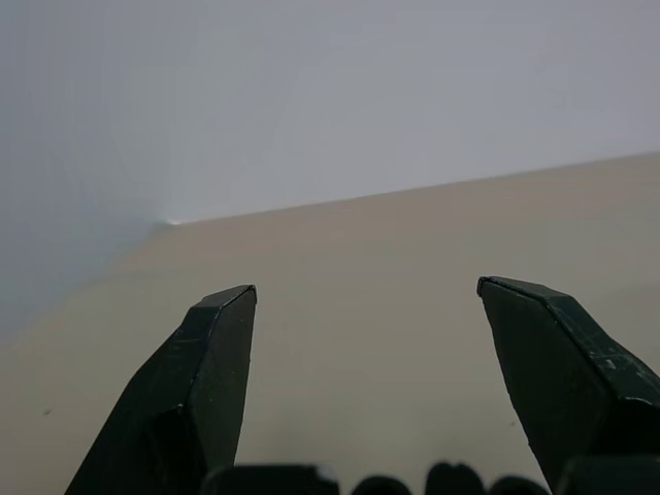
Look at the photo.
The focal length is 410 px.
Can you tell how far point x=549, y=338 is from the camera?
approximately 7.4cm
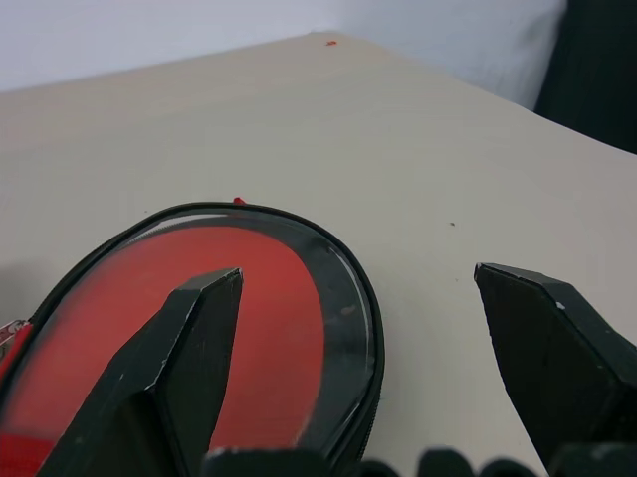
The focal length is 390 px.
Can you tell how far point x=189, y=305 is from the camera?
approximately 7.3cm
